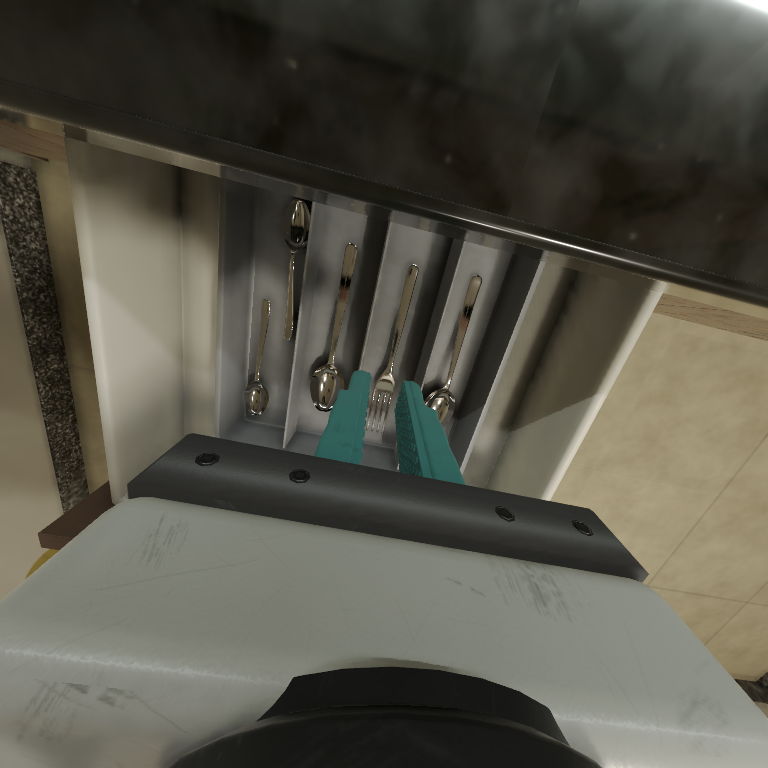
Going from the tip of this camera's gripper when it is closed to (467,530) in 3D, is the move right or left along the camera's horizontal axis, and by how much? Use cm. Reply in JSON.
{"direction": "right", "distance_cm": 1.9}

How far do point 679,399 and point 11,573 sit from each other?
8.251 ft

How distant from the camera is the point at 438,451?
11.0cm

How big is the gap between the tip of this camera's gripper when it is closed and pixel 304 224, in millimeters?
208

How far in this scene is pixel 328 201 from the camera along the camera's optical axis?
0.147 m

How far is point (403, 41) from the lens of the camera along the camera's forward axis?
0.108m

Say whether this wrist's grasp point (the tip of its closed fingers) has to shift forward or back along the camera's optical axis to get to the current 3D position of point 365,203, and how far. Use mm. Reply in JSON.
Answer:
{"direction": "back", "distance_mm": 54}

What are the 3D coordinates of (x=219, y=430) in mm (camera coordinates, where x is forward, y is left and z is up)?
(317, 183, -52)

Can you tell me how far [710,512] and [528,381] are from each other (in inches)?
67.41

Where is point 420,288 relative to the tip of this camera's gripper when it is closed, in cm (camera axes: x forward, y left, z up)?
(12.4, -4.0, 11.0)

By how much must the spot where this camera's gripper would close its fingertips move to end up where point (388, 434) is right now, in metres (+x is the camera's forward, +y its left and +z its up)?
(0.188, -0.006, -0.060)

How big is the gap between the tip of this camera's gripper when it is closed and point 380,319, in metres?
0.157

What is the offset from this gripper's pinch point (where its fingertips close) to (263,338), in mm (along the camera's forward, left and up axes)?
(135, 135, 57)

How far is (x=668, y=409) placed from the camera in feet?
3.640

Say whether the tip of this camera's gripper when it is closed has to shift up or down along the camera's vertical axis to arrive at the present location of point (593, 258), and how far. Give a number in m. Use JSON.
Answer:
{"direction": "up", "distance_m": 0.066}

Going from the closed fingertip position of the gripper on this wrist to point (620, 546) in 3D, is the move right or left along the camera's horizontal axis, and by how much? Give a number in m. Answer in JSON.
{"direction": "right", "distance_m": 0.058}

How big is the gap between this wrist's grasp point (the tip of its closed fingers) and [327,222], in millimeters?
205

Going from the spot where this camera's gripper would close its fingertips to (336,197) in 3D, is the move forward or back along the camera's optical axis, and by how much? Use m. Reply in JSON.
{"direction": "back", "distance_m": 0.052}

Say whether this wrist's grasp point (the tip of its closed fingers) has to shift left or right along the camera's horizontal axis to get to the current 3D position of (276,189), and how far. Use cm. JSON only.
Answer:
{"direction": "left", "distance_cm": 5.5}

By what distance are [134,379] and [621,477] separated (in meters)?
1.627
